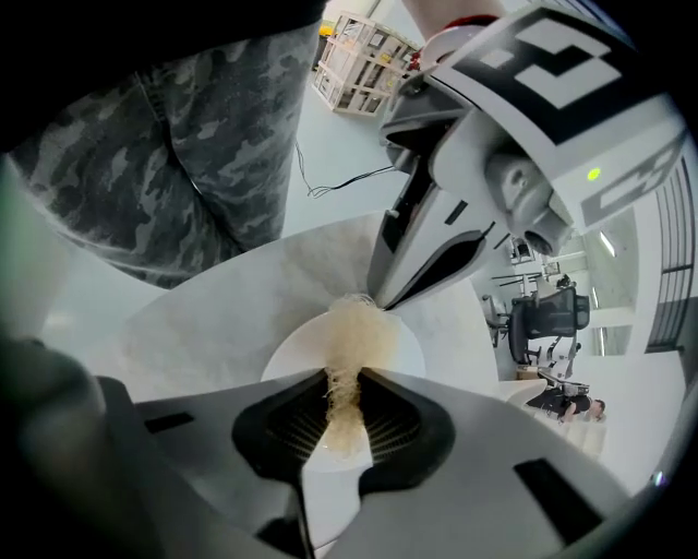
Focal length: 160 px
What's the camera depth reading for point (482, 203) (centimetres)? No need to be exact.
6

What's the camera depth reading for point (303, 199) (centimetres)? No need to be exact.
94

What's the camera depth reading for point (310, 171) (centimetres)? No need to be exact.
99

What's the camera depth reading for point (226, 225) (centimetres)? No need to be exact.
27

What's the camera depth reading for point (307, 366) (centimetres)? No need to be exact.
12

What's the camera depth reading for point (247, 289) (centimetres)? No need to be exact.
11

Could you estimate how far point (374, 131) is from the camera (centimetres)? No need to be exact.
134

